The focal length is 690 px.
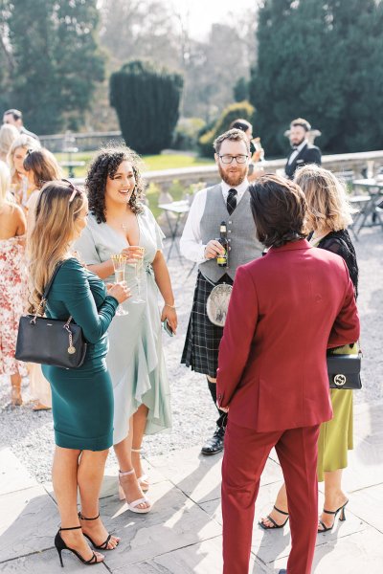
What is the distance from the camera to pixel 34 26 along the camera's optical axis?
37.3 metres

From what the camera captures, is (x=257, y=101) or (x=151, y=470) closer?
(x=151, y=470)

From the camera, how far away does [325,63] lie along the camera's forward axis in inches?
991

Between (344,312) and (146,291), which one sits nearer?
(344,312)

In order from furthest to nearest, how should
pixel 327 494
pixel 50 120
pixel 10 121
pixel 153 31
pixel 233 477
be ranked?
pixel 153 31, pixel 50 120, pixel 10 121, pixel 327 494, pixel 233 477

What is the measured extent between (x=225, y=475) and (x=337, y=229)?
125cm

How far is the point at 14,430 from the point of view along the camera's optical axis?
4.59 meters

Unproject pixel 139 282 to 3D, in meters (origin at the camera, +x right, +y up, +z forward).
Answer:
(-0.26, 0.02, 3.38)

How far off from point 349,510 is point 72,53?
3777cm

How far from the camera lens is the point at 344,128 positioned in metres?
26.0

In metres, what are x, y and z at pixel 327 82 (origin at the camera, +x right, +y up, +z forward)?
(4.97, 7.45, 24.98)

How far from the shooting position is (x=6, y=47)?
38.2 m

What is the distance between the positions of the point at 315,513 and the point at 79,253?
1641 millimetres

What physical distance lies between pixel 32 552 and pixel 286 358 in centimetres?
166

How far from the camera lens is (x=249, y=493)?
254cm

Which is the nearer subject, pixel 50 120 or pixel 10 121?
pixel 10 121

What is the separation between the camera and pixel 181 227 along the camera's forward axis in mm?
10898

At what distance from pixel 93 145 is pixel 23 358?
104ft

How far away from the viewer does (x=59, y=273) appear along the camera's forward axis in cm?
270

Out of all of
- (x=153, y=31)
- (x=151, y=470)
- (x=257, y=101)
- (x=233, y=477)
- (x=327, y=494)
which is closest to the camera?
(x=233, y=477)

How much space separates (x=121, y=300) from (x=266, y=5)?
85.1 ft

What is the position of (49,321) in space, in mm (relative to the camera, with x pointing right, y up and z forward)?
(-573, -141, 2766)

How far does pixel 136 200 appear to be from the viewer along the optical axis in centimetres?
353
